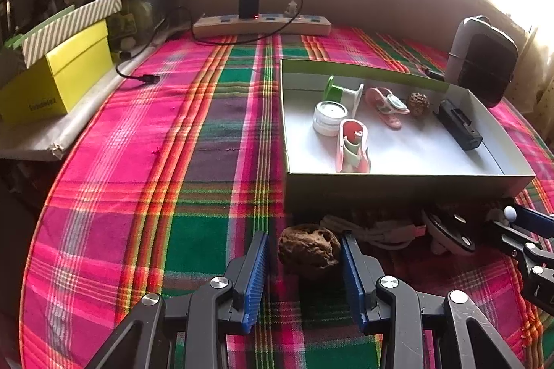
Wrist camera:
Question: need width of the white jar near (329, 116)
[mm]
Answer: 23 mm

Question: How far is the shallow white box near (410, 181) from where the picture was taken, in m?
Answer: 0.12 m

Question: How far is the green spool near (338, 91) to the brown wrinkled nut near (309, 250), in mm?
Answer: 141 mm

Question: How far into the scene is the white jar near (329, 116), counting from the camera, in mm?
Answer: 176 mm

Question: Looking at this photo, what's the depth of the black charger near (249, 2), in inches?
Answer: 13 in

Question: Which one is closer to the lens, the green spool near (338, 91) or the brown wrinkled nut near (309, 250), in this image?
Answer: the brown wrinkled nut

